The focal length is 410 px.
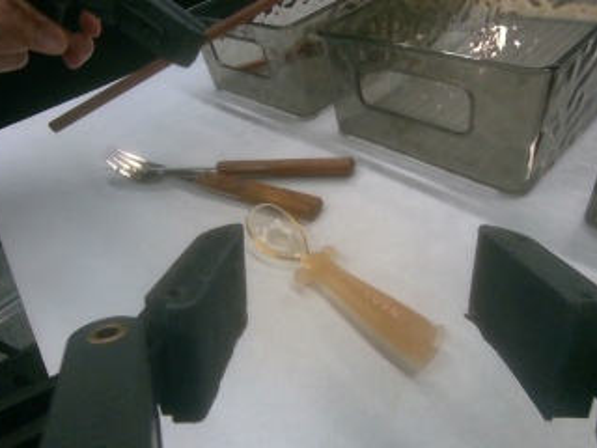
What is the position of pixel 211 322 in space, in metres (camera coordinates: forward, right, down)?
(0.074, -0.016, 0.018)

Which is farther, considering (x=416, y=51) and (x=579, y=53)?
(x=416, y=51)

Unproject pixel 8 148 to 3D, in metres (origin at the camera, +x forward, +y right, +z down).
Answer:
(0.431, -0.297, -0.078)

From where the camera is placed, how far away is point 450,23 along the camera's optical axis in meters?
0.366

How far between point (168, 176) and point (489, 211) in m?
0.232

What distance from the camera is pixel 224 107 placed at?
39.3 centimetres

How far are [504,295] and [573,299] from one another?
1.9 centimetres

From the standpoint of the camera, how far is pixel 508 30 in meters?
0.379

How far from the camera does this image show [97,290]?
25.0 cm

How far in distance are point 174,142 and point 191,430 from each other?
25.6cm

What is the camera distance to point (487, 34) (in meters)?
0.382

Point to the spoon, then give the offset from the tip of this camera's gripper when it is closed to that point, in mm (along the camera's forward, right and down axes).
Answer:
[338, 280], offset (90, 5, 22)

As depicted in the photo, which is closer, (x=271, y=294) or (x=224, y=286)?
(x=224, y=286)

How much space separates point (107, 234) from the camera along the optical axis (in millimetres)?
288

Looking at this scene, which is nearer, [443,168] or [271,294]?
[271,294]

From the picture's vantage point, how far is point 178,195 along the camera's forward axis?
0.304 metres

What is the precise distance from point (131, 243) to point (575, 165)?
28.4 cm

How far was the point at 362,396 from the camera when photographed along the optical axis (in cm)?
16.7
